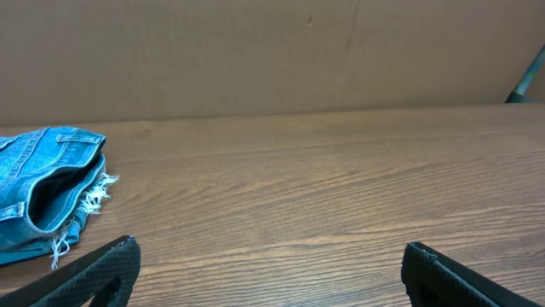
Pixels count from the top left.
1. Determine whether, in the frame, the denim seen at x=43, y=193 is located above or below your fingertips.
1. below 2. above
2.
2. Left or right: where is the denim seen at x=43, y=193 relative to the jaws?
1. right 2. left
2.
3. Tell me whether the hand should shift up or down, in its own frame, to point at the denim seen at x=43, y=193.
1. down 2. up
1.
